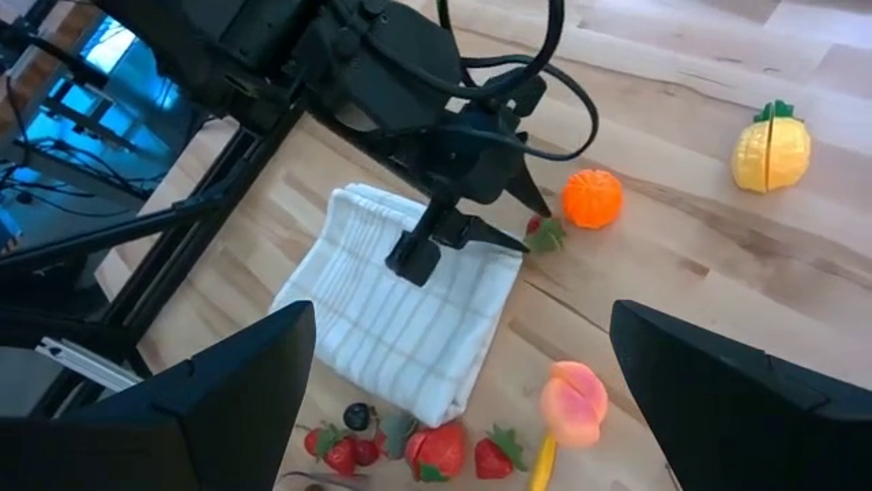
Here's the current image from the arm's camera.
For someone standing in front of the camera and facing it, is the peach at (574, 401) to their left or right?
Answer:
left
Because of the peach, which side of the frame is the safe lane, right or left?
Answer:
left
